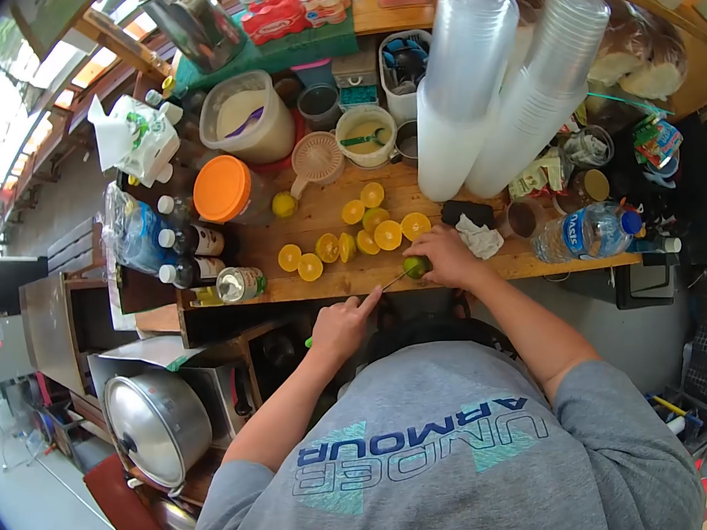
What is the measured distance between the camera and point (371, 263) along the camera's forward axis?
2.072ft

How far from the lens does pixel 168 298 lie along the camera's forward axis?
2.055 feet

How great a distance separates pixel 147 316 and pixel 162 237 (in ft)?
2.034

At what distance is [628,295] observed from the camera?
72.3cm

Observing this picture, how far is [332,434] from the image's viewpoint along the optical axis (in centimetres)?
28.6

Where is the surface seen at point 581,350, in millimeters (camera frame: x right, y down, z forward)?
(305, 118, 312)

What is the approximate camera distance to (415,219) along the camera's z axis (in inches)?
23.34

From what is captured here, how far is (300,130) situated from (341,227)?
9.95 inches

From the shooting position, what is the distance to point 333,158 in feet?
1.970

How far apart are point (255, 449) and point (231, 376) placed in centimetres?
45.9

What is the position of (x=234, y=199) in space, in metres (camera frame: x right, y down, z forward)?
(-0.219, -0.119, 0.512)

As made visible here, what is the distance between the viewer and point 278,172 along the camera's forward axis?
68.4cm

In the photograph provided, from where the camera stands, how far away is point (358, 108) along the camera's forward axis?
546 millimetres

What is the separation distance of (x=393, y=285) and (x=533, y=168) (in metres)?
0.379

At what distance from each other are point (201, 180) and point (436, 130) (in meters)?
0.445

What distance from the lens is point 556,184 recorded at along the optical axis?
1.480 feet

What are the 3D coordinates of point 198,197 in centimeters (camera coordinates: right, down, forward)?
(-30.5, -13.0, 52.6)

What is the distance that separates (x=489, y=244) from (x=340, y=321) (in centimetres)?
32.7
